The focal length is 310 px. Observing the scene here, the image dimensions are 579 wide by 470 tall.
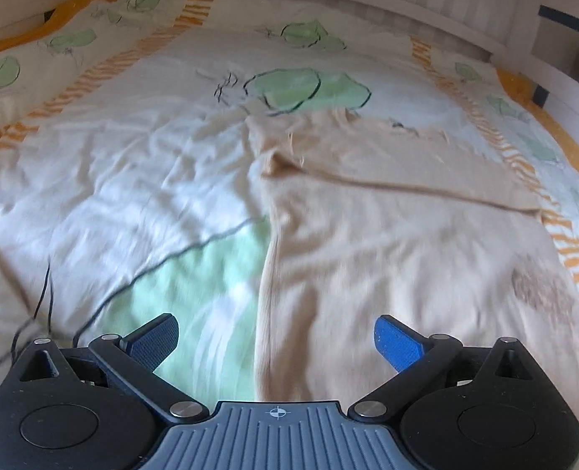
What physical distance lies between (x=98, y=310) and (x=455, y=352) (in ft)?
0.634

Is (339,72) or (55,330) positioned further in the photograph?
(339,72)

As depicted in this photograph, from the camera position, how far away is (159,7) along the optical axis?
0.795 m

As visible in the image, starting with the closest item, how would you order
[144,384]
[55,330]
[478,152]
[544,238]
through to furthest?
[144,384], [55,330], [544,238], [478,152]

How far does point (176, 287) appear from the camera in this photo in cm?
19.3

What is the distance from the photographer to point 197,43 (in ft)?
2.160

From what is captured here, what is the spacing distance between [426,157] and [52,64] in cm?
71.9

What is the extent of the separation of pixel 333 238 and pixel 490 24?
1477mm

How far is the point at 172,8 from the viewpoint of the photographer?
802 millimetres

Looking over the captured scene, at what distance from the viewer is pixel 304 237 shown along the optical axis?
0.240 meters

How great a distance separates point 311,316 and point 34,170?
1.070ft

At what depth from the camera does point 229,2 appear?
2.729ft

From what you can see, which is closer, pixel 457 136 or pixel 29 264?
pixel 29 264

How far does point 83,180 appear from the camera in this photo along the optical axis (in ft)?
0.833

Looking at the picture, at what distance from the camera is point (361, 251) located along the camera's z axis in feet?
0.766

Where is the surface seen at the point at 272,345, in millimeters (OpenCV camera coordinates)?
(-9, 61, 166)

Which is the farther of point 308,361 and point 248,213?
point 248,213

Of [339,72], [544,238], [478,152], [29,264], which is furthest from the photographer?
[339,72]

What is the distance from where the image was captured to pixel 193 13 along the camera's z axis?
816mm

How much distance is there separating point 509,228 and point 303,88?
0.382m

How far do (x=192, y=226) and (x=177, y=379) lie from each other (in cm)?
12.0

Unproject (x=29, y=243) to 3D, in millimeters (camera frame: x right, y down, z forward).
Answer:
(-205, 4, 184)

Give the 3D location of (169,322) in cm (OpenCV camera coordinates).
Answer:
(-4.8, 3.5, 11.5)
